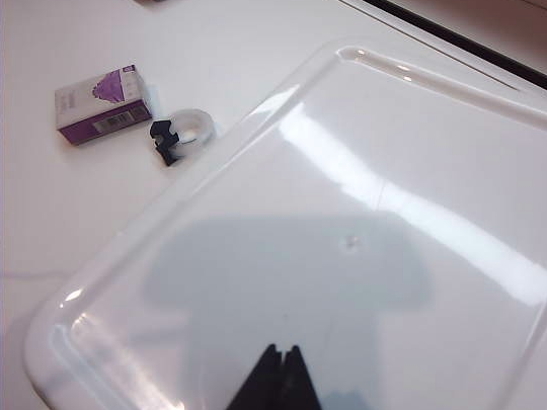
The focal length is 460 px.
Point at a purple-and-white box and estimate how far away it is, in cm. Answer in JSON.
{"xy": [95, 106], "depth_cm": 39.7}
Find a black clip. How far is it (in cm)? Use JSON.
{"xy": [165, 139], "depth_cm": 37.8}
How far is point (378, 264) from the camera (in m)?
0.15
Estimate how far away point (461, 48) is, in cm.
41.9
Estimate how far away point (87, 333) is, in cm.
14.7
